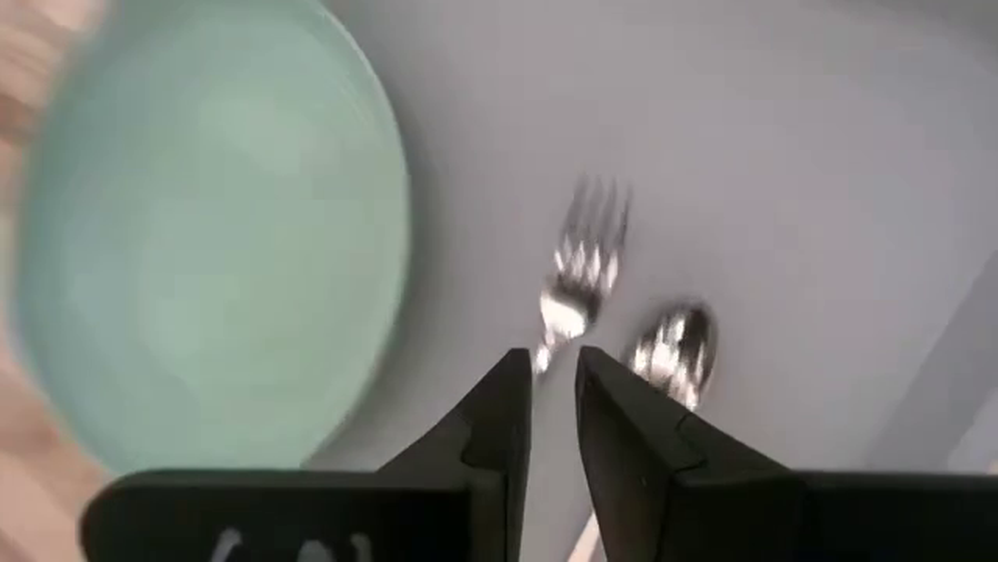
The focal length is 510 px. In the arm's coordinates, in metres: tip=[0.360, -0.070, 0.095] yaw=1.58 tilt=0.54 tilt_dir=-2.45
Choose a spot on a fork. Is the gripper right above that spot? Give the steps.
Fork: pixel (580, 281)
Where the gripper would land: (623, 345)
Gap right in the picture ≈ -0.017 m
Gap up in the picture ≈ 0.026 m
Picture right, in the arm's axes = (cos(yaw), sin(yaw)) = (cos(1.58), sin(1.58)) = (-0.009, 1.000)
Picture up, in the arm's axes = (-sin(yaw), cos(yaw)) = (-1.000, -0.009)
Move = gap right · picture right + gap up · picture up = -0.017 · (-0.009, 1.000) + 0.026 · (-1.000, -0.009) = (-0.026, -0.017) m
Target = tip + move = (0.360, -0.070) + (-0.026, -0.017) = (0.334, -0.087) m
Distance to move = √((-0.026)² + (-0.017)²) = 0.031 m
Lined up (within 0.02 m)? 0.031 ≥ 0.02, so no
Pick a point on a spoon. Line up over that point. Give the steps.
Spoon: pixel (671, 356)
Where the gripper would land: (623, 345)
Gap right in the picture ≈ 0.019 m
Gap up in the picture ≈ -0.004 m
Picture right, in the arm's axes = (cos(yaw), sin(yaw)) = (cos(1.58), sin(1.58)) = (-0.009, 1.000)
Picture up, in the arm's axes = (-sin(yaw), cos(yaw)) = (-1.000, -0.009)
Move = gap right · picture right + gap up · picture up = 0.019 · (-0.009, 1.000) + (-0.004) · (-1.000, -0.009) = (0.004, 0.019) m
Target = tip + move = (0.360, -0.070) + (0.004, 0.019) = (0.364, -0.051) m
Distance to move = √(0.004² + 0.019²) = 0.019 m
Already lined up (within 0.02 m)? 0.019 < 0.02, so yes
